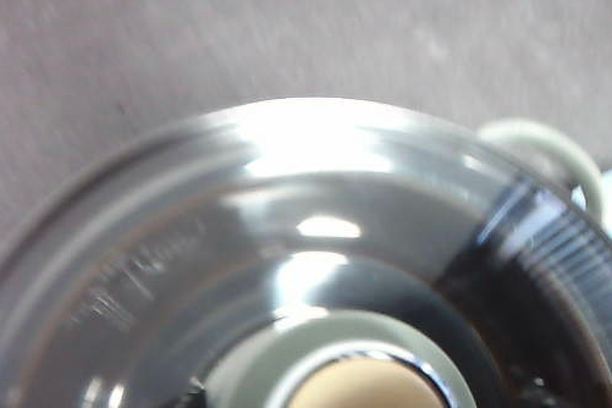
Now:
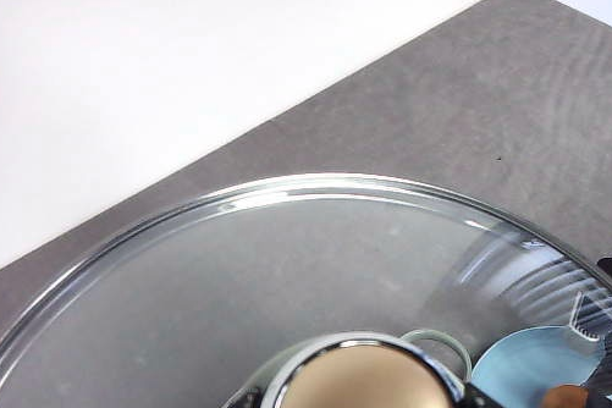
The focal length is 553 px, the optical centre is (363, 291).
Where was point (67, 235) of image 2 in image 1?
out of view
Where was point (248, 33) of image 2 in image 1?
out of view
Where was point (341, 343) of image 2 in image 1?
moved
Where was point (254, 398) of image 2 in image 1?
on the gripper
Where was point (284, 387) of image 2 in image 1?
moved
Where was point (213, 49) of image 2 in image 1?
out of view
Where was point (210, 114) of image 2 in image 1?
out of view
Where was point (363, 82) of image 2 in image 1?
out of view
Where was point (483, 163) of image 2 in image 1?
out of view
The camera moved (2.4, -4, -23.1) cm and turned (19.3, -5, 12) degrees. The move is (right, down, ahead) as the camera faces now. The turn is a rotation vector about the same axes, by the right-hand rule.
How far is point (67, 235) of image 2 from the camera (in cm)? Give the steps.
Match in image 1: out of view, so can't triangulate
Estimated depth ≈ 71.6 cm
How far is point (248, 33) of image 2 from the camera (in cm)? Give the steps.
Match in image 1: out of view, so can't triangulate
Estimated depth ≈ 71.8 cm
